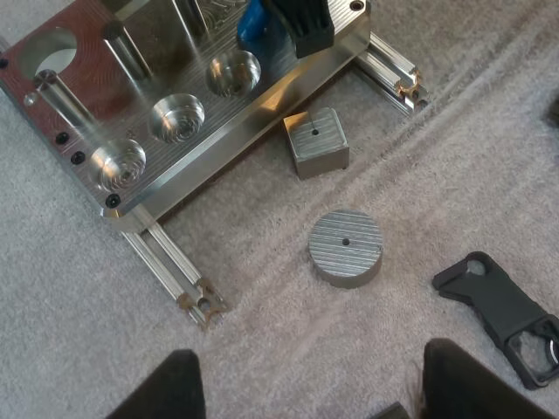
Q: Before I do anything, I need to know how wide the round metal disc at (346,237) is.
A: 1.9 in.
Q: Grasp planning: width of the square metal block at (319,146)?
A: 1.6 in.
